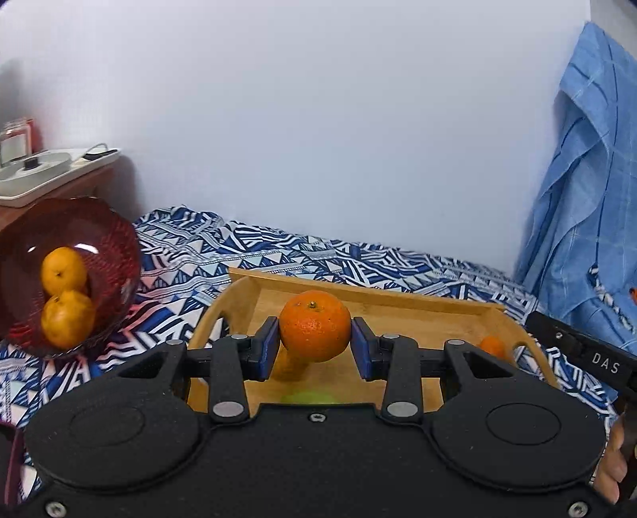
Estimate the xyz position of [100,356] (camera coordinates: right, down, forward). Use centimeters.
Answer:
(-22.3, 11.0, 23.2)

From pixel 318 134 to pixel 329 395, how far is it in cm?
44.5

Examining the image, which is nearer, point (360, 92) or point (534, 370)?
point (534, 370)

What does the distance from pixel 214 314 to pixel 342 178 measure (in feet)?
1.26

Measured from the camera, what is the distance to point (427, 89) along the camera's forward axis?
0.47 meters

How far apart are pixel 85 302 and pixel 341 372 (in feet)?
0.90

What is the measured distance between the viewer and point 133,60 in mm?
428

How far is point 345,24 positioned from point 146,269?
52.4cm

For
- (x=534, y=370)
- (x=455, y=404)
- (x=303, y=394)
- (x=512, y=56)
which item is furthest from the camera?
(x=512, y=56)

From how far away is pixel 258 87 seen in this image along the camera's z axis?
0.48 m

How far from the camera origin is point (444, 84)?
460 millimetres

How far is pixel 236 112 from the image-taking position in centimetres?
49.9

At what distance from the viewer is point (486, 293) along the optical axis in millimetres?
461

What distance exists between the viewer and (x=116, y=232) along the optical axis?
0.31 m

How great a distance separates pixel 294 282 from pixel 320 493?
31.6cm

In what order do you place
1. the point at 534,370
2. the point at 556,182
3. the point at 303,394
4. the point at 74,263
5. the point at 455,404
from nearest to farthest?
the point at 455,404
the point at 303,394
the point at 74,263
the point at 534,370
the point at 556,182

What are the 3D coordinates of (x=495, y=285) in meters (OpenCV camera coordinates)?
(0.350, 0.068, 0.503)

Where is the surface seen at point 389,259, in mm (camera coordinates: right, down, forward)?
(130, 16, 519)

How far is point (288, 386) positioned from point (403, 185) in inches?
17.74

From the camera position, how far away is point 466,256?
630mm

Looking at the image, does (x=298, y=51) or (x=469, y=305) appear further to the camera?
(x=298, y=51)

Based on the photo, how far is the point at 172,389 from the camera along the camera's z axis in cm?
6.7

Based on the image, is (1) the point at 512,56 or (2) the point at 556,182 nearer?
(1) the point at 512,56
